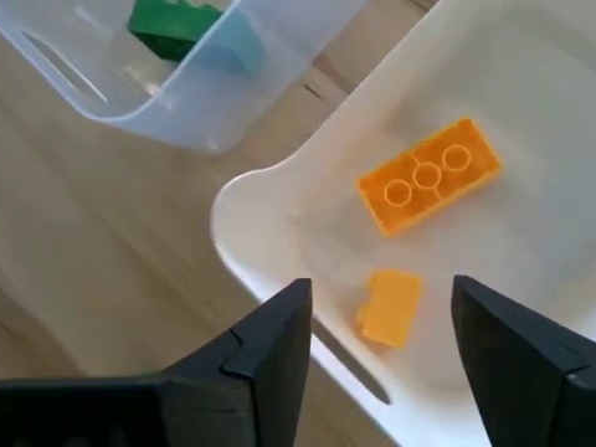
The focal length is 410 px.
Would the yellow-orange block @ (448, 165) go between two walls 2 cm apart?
nope
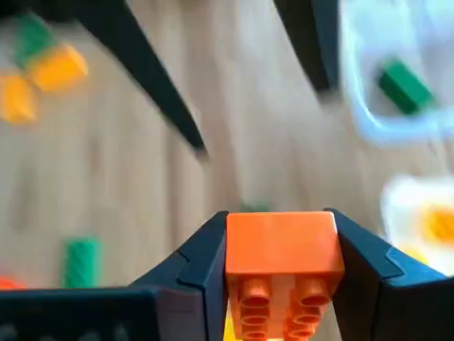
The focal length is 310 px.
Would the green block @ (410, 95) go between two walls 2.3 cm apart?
nope
